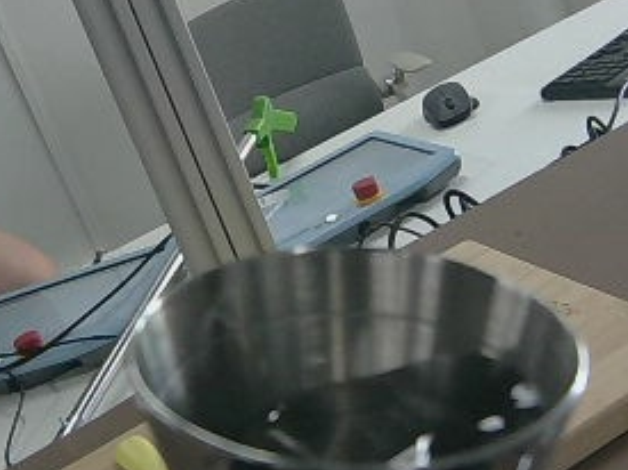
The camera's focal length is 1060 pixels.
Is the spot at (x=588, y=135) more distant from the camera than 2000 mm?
no

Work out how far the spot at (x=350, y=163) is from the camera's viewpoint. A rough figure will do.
1301 mm

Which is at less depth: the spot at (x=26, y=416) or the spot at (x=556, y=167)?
the spot at (x=556, y=167)

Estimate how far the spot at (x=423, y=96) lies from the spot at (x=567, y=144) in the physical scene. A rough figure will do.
314 mm

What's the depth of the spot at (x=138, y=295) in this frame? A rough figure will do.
1146 mm

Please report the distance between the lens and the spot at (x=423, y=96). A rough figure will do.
1440 mm

